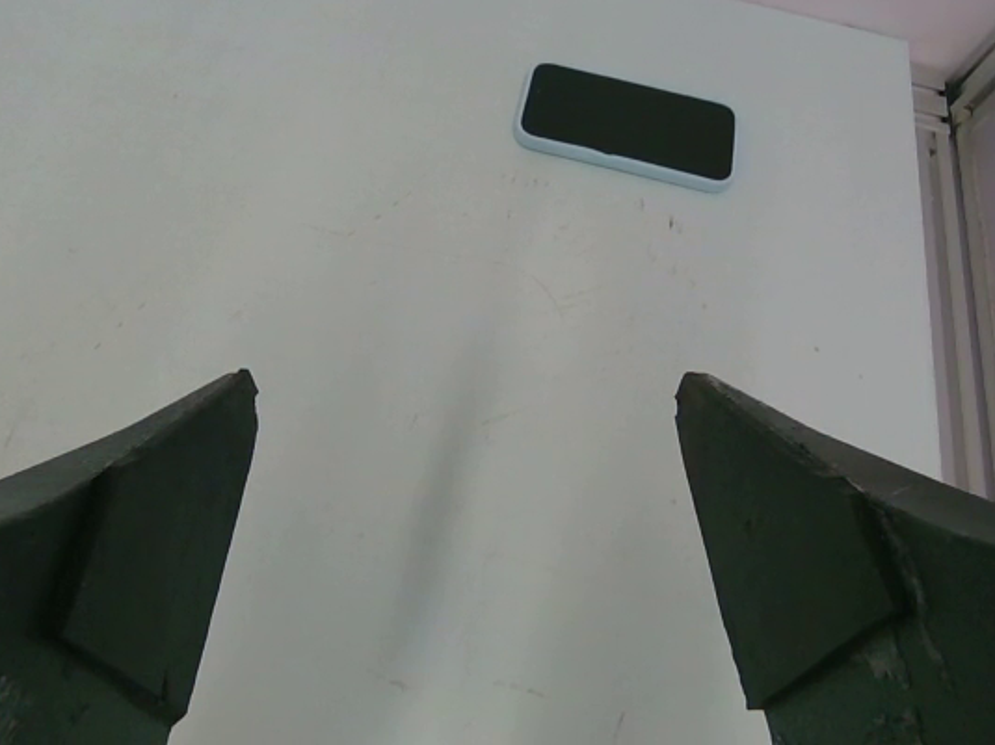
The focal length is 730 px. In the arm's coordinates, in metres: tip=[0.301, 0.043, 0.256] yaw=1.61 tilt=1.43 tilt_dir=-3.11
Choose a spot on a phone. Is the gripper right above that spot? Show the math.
Phone: at (597, 119)
Where the gripper would land: (428, 591)
Gap right in the image: about 0.104 m
Gap up in the image: about 0.298 m
Image right, in the arm's axes = (cos(yaw), sin(yaw)) = (cos(1.61), sin(1.61)) = (-0.039, 0.999)
Image up, in the arm's axes = (-sin(yaw), cos(yaw)) = (-0.999, -0.039)
Move = gap right * image right + gap up * image up = 0.104 * (-0.039, 0.999) + 0.298 * (-0.999, -0.039) = (-0.302, 0.092) m
Target = tip + move = (0.301, 0.043) + (-0.302, 0.092) = (-0.001, 0.135) m
Length of the move = sqrt((-0.302)^2 + 0.092^2) = 0.316 m
Lined up (within 0.02 m)? 0.316 >= 0.02, so no
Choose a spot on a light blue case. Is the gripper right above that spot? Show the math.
Light blue case: at (540, 143)
Where the gripper would land: (428, 591)
Gap right in the image: about 0.065 m
Gap up in the image: about 0.277 m
Image right, in the arm's axes = (cos(yaw), sin(yaw)) = (cos(1.61), sin(1.61)) = (-0.039, 0.999)
Image up, in the arm's axes = (-sin(yaw), cos(yaw)) = (-0.999, -0.039)
Move = gap right * image right + gap up * image up = 0.065 * (-0.039, 0.999) + 0.277 * (-0.999, -0.039) = (-0.279, 0.054) m
Target = tip + move = (0.301, 0.043) + (-0.279, 0.054) = (0.022, 0.097) m
Length of the move = sqrt((-0.279)^2 + 0.054^2) = 0.284 m
Lined up (within 0.02 m)? 0.284 >= 0.02, so no
